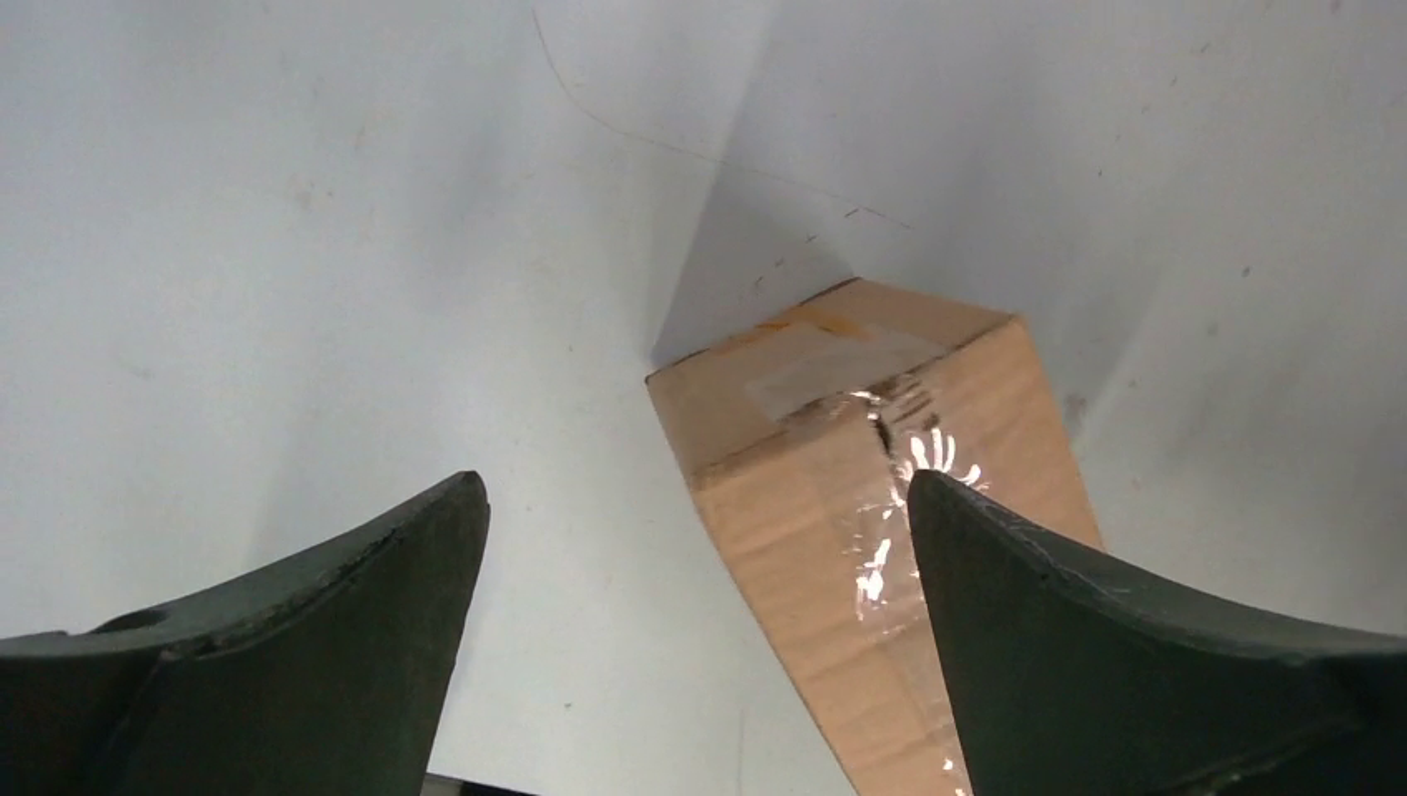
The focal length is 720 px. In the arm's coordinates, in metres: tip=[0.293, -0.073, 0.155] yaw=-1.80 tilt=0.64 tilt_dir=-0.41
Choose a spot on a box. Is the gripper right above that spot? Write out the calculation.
Box: pixel (881, 385)
Where the gripper would land: (652, 351)
Error right in the picture ≈ 0.050 m
Error up in the picture ≈ 0.014 m, after correcting for the viewing angle (in raw pixels, the point is below the landing spot)
Picture right, in the arm's axes = (cos(yaw), sin(yaw)) = (cos(-1.80), sin(-1.80)) = (-0.227, -0.974)
Picture up, in the arm's axes = (-sin(yaw), cos(yaw)) = (0.974, -0.227)
Move = error right * picture right + error up * picture up = 0.050 * (-0.227, -0.974) + 0.014 * (0.974, -0.227) = (0.002, -0.052) m
Target = tip + move = (0.293, -0.073) + (0.002, -0.052) = (0.295, -0.125) m
Distance to move = sqrt(0.002^2 + (-0.052)^2) = 0.052 m
Lined up (within 0.02 m)? 0.052 >= 0.02, so no
